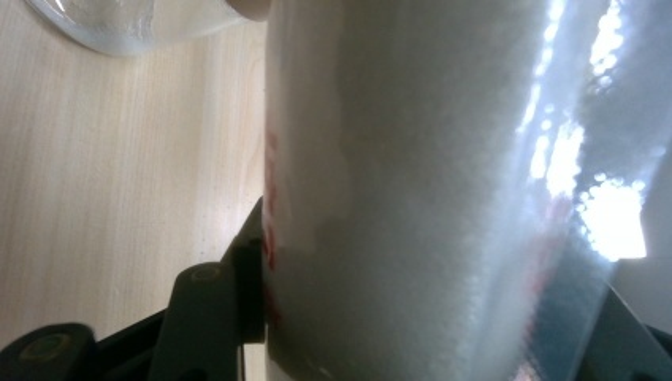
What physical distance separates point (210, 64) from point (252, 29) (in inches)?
3.07

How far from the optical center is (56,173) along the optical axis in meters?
0.135

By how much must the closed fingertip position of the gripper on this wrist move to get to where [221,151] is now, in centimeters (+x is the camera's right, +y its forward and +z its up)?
(-8.7, 12.3, 3.3)

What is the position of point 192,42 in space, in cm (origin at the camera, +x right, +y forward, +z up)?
(-9.0, 21.7, 9.4)

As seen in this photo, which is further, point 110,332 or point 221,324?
point 110,332

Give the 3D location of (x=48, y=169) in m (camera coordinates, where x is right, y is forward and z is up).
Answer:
(-0.112, 0.133, 0.008)

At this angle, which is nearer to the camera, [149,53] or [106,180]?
[106,180]

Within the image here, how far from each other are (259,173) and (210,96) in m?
0.073

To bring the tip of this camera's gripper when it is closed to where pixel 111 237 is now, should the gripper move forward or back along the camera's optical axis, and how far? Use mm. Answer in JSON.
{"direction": "forward", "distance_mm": 43}

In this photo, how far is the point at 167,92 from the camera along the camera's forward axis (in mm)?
193

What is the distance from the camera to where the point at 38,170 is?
0.426 ft

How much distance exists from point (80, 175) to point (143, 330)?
0.360ft

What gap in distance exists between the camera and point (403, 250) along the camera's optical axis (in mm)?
56

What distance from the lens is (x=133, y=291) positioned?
0.163 meters

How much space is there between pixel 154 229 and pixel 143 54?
92 millimetres

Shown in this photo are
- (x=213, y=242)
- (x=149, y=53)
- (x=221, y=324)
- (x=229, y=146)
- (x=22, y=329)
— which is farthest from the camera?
(x=229, y=146)

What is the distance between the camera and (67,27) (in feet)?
0.468

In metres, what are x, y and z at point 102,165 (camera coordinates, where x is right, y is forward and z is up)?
(-0.105, 0.154, 0.011)

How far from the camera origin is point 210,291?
0.225 feet

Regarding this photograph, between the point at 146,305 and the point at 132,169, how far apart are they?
0.222 ft

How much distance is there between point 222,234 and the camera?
229mm

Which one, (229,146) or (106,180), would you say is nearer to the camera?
(106,180)

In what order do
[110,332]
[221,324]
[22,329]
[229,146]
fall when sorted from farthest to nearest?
[229,146] → [110,332] → [22,329] → [221,324]

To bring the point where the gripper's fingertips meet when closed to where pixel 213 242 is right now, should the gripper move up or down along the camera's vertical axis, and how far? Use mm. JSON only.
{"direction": "down", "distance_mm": 26}

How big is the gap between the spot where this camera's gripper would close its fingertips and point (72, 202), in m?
0.120

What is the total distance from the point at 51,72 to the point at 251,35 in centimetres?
17.5

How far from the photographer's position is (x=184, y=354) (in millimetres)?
53
